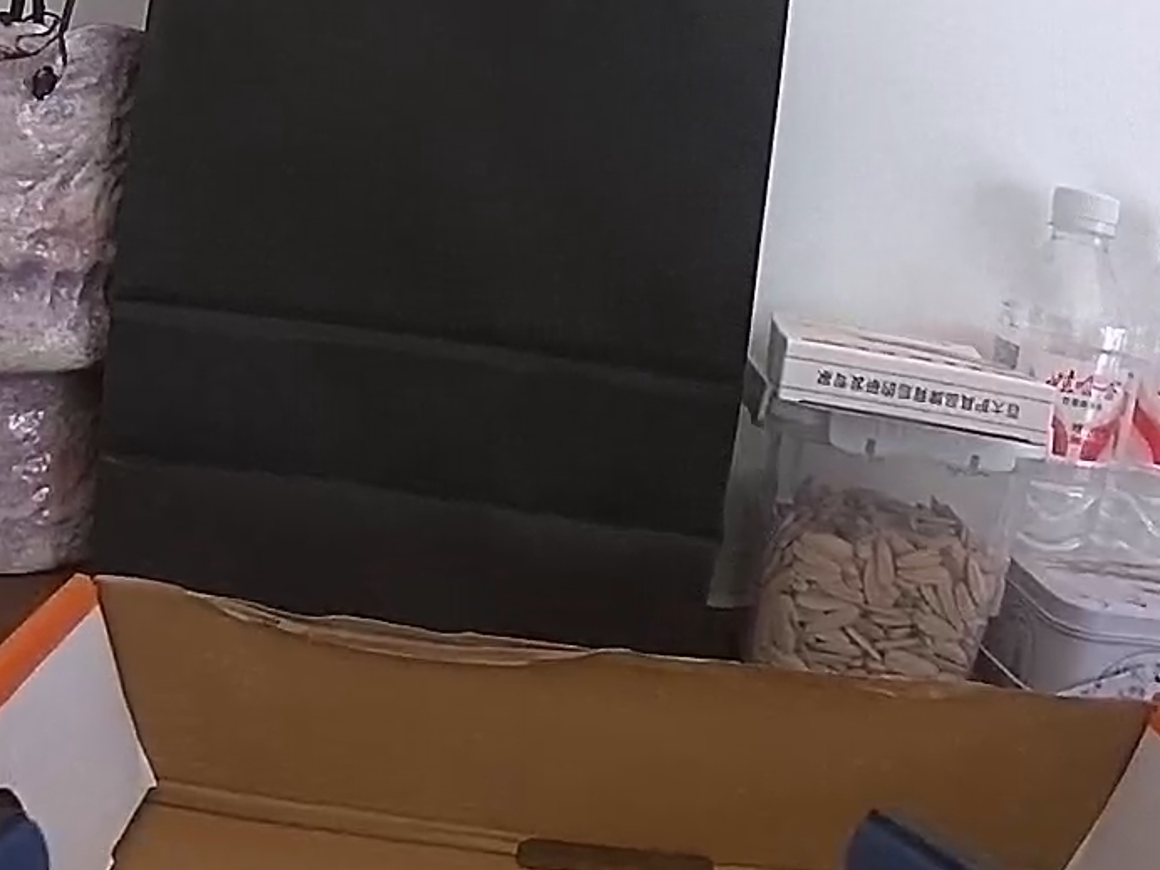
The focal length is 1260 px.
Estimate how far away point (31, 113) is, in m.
0.466
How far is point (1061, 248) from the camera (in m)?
0.523
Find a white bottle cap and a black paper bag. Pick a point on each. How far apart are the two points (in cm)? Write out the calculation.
White bottle cap: at (1075, 212), depth ≈ 51.2 cm
Black paper bag: at (451, 121), depth ≈ 46.1 cm
Difference across the image ≈ 28.6 cm
Depth difference = 51.2 - 46.1 = 5.1 cm
Total distance = √(difference across the image² + depth difference²) = √(28.6² + 5.1²) = 29.1 cm
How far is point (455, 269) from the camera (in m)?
0.474
